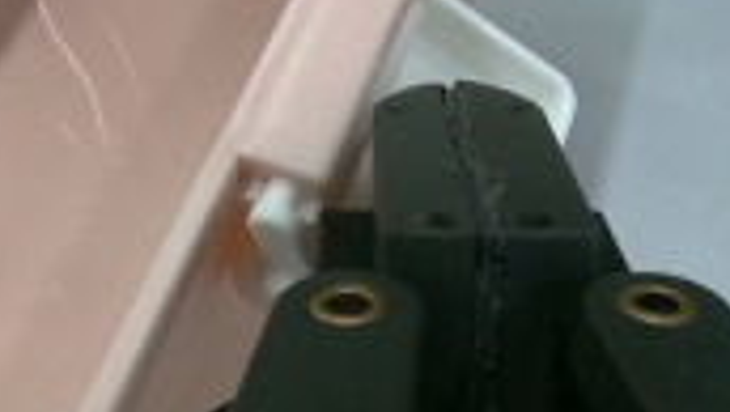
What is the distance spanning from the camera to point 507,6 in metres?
0.258

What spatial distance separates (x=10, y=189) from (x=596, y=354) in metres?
0.197

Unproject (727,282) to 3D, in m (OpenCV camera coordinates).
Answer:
(0.086, 0.018, 0.216)

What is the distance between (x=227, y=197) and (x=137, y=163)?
0.167 meters

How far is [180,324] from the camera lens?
79 mm

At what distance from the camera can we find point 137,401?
3.02 inches

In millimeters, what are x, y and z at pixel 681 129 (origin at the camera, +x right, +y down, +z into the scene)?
(82, -20, 236)

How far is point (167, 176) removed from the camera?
23.7 centimetres

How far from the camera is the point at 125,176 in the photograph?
237mm

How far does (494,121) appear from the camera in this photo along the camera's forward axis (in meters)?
0.098

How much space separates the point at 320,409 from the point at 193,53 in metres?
0.203

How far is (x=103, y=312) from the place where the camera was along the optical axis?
219 millimetres

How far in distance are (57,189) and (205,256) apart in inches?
6.67

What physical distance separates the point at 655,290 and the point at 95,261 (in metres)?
0.173

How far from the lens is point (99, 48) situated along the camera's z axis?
258mm

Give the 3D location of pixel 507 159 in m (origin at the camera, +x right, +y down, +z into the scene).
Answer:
(0.014, -0.005, 0.093)

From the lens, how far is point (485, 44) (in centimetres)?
10.3

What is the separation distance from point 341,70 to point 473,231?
0.018m
